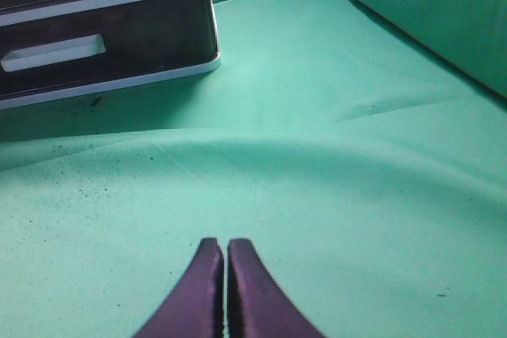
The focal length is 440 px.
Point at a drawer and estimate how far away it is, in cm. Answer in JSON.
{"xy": [162, 38], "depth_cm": 47.7}
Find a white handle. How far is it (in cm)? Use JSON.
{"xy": [84, 47], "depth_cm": 45.7}
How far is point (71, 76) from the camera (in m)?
0.492
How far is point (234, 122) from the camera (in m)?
0.418
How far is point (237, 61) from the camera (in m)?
0.507
